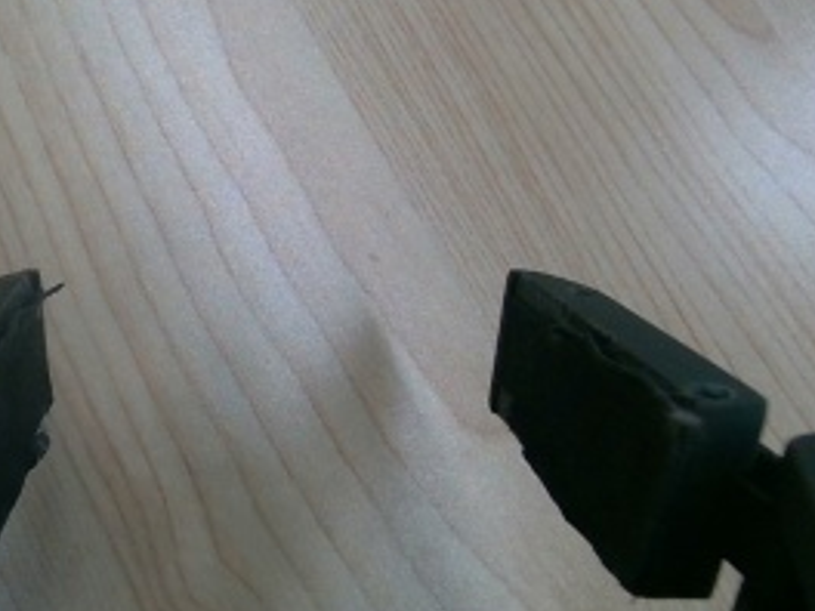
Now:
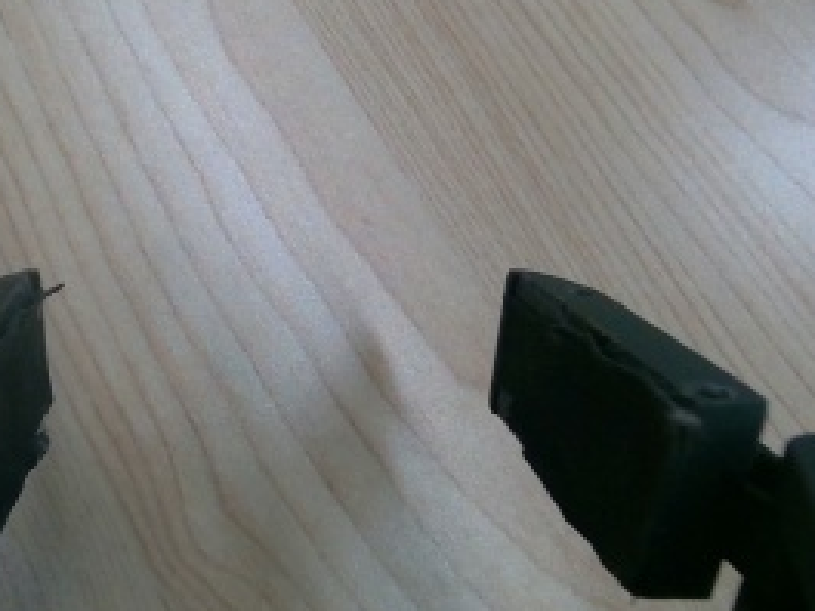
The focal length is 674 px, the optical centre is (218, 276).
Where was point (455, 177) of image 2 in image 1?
[466, 213]
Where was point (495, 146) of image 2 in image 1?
[509, 181]
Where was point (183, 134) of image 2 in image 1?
[185, 161]
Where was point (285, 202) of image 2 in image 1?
[290, 236]
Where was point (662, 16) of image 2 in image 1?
[687, 47]
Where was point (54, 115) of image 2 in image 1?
[50, 138]
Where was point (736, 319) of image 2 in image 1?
[748, 368]
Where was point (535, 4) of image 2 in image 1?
[557, 31]
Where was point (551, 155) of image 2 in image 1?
[566, 192]
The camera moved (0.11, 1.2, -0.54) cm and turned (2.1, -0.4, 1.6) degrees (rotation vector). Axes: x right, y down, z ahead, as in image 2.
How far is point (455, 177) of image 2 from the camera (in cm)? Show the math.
In image 1: (466, 213)
Lens distortion: small
Corrected for the turn = (466, 213) rotated by (-2.1, 0.4, -1.6) degrees = (469, 231)
Shift in y = 231 − 177 = 54 px
Pixels from centre = 231 − 276 = -45 px
Depth = (focal length × move down − pixels from centre × move ahead) ÷ shift = (674 × 1.2 − (-45) × (-0.54)) ÷ 54 = (808.8 − 24.3) ÷ 54 = 784.5 ÷ 54 = 14.5 cm
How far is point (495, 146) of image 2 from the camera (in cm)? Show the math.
In image 1: (509, 181)
Lens distortion: small
Corrected for the turn = (509, 181) rotated by (-2.1, 0.4, -1.6) degrees = (511, 198)
Shift in y = 198 − 146 = 52 px
Pixels from centre = 198 − 276 = -78 px
Depth = (focal length × move down − pixels from centre × move ahead) ÷ shift = (674 × 1.2 − (-78) × (-0.54)) ÷ 52 = (808.8 − 42.12) ÷ 52 = 766.68 ÷ 52 = 14.7 cm
